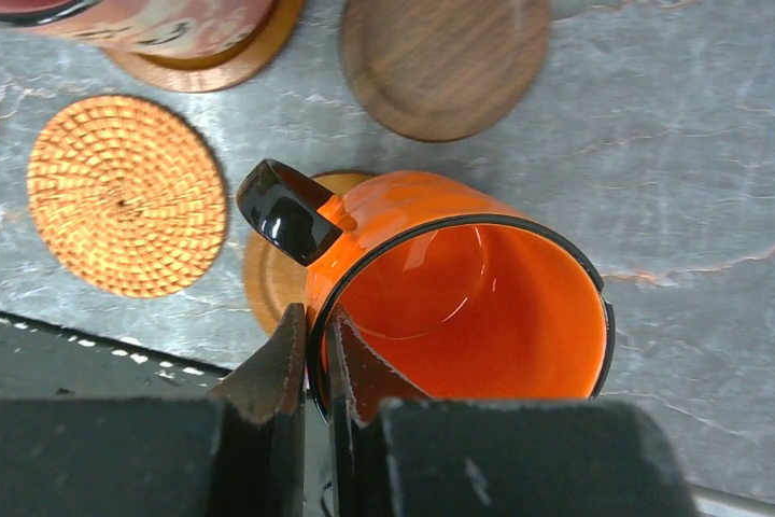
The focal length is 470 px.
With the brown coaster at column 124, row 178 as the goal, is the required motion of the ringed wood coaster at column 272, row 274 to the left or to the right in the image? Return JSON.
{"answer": "left"}
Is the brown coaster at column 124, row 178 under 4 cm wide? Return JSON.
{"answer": false}
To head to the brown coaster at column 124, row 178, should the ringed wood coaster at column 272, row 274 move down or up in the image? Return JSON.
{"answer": "up"}
